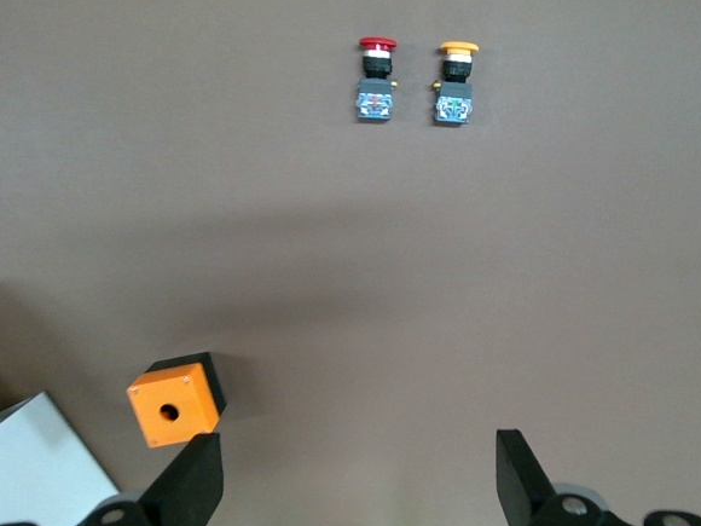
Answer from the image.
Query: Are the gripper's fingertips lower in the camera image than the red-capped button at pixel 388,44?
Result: Yes.
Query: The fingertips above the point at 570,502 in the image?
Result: Yes.
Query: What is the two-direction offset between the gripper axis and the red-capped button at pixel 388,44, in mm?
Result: Right 13 millimeters; up 245 millimeters.
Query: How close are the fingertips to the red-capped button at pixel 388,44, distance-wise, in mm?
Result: 406 millimeters.
